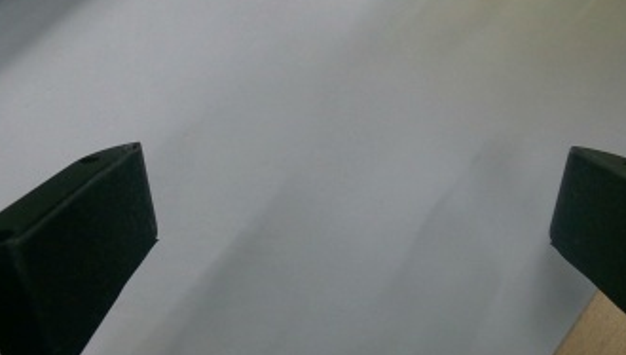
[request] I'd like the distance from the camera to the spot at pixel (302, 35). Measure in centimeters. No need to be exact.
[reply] 15 centimeters
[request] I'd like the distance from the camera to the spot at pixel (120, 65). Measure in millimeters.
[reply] 159 millimeters
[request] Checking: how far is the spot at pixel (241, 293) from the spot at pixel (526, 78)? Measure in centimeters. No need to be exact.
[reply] 11 centimeters
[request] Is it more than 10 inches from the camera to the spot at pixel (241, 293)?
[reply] No
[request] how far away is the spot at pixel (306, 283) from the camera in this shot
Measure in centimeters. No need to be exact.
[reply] 12 centimeters
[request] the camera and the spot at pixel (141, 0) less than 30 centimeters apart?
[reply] Yes
